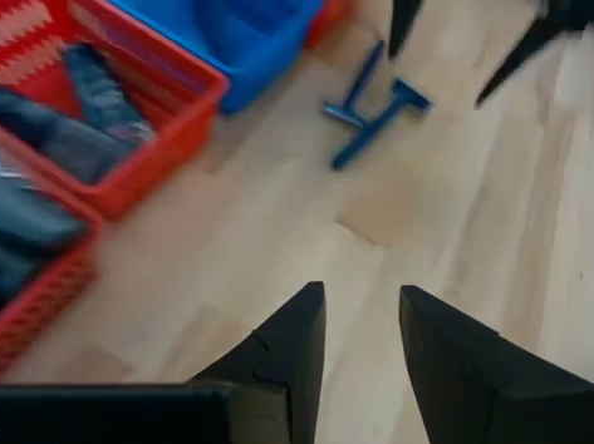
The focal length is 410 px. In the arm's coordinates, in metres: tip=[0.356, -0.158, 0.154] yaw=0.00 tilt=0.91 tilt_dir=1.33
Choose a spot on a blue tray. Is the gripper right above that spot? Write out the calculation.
Blue tray: pixel (243, 33)
Spot straight below the gripper: (270, 388)
Gap right in the image: about -0.046 m
Gap up in the image: about 0.291 m
Image right, in the arm's axes = (cos(yaw), sin(yaw)) = (cos(0.00), sin(0.00)) = (1.000, 0.000)
Image up, in the arm's axes = (-sin(yaw), cos(yaw)) = (0.000, 1.000)
Move = gap right * image right + gap up * image up = -0.046 * (1.000, 0.000) + 0.291 * (0.000, 1.000) = (-0.046, 0.291) m
Target = tip + move = (0.356, -0.158) + (-0.046, 0.291) = (0.310, 0.133) m
Distance to move = sqrt((-0.046)^2 + 0.291^2) = 0.295 m
Lined up (within 0.02 m)? 0.295 >= 0.02, so no
